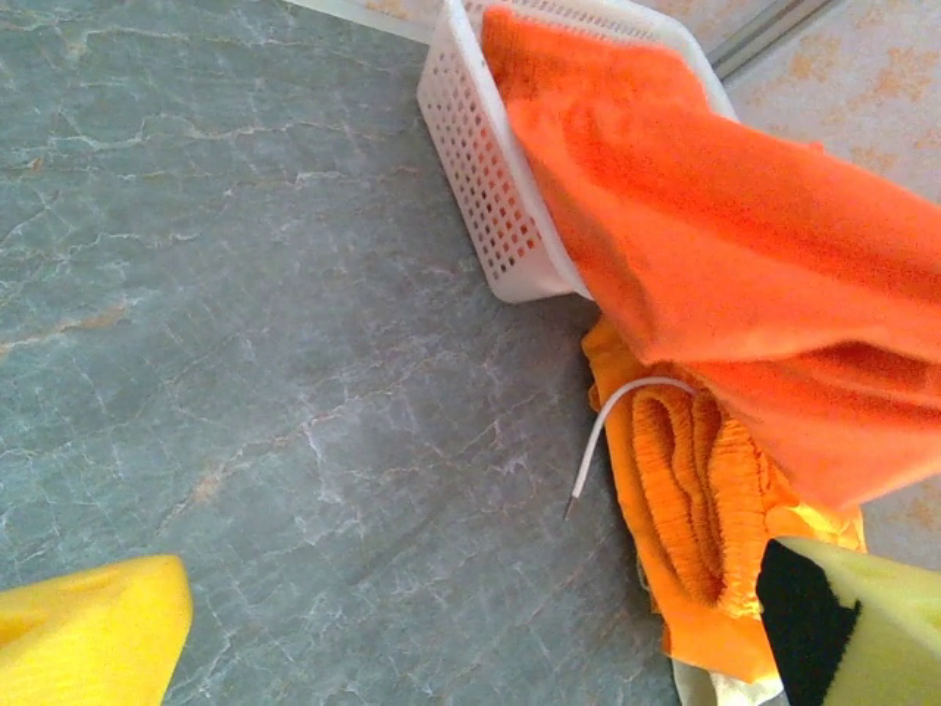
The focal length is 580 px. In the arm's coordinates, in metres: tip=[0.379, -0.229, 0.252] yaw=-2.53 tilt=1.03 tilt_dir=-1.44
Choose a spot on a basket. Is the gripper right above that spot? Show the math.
Basket: at (471, 147)
Going straight down, the gripper lands at: (171, 597)
Offset right in the image ~ 0.130 m
Offset up in the image ~ 0.294 m
Image right, in the arm's axes = (cos(yaw), sin(yaw)) = (cos(-2.53), sin(-2.53)) = (-0.819, -0.574)
Image up, in the arm's axes = (-sin(yaw), cos(yaw)) = (0.574, -0.819)
Move = offset right * image right + offset up * image up = 0.130 * (-0.819, -0.574) + 0.294 * (0.574, -0.819) = (0.062, -0.315) m
Goal = tip + move = (0.379, -0.229) + (0.062, -0.315) = (0.441, -0.544) m
Distance to move = sqrt(0.062**2 + (-0.315)**2) = 0.321 m
Lined up (within 0.02 m)? 0.321 >= 0.02, so no
